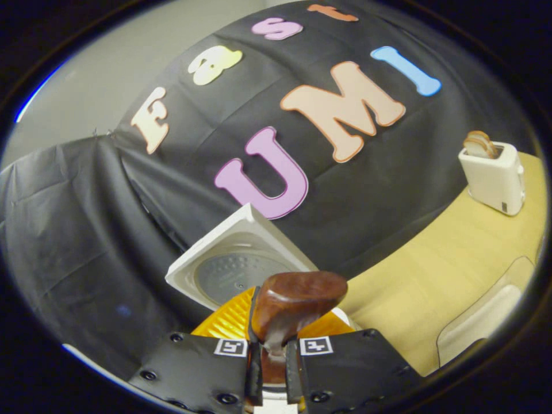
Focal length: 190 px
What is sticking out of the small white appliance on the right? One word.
Bread
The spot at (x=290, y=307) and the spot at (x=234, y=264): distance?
Around 20.5 centimetres
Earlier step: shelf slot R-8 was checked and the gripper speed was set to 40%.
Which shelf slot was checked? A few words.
Slot R-8
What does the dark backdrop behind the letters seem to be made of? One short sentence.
It seems to be made of fabric.
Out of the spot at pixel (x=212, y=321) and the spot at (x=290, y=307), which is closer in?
The spot at (x=290, y=307)
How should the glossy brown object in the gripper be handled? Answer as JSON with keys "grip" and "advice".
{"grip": "firm", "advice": "Hold it steadily and move slowly, as its smooth surface may slip."}
